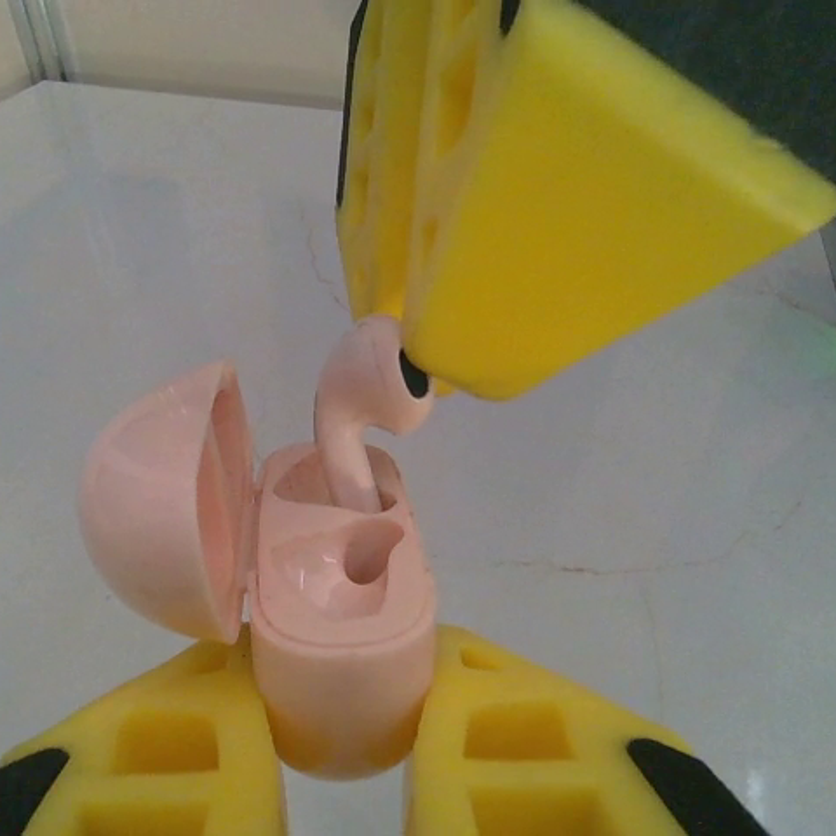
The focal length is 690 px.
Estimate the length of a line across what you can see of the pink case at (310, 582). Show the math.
Physical size: about 4.4 cm
Edges: (132, 406), (423, 694)
Size in the image = sqrt((423 - 132)^2 + (694 - 406)^2) = 409 px
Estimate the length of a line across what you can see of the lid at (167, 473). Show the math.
Physical size: about 2.9 cm
Edges: (154, 620), (177, 379)
Size in the image = sqrt((177 - 154)^2 + (620 - 379)^2) = 242 px
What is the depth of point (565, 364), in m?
0.074
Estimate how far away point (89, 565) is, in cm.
26.5
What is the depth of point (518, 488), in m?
0.288
